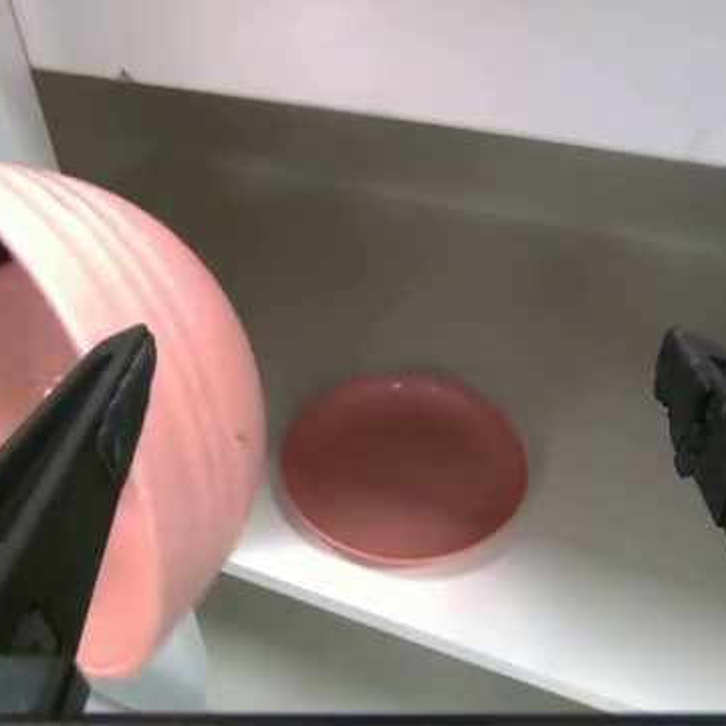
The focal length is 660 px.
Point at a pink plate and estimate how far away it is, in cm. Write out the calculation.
Location: (404, 468)
Endpoints: (279, 470), (527, 470)
Apparent size = 527 − 279 = 248 px
Physical size ≈ 16.0 cm
Depth = focal length × physical size / apparent size = 660 × 16.0 / 248 = 42.6 cm
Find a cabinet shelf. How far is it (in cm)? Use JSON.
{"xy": [630, 585], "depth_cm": 36.6}
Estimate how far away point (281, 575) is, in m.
0.388
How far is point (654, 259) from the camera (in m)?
0.590
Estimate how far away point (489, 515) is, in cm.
40.3
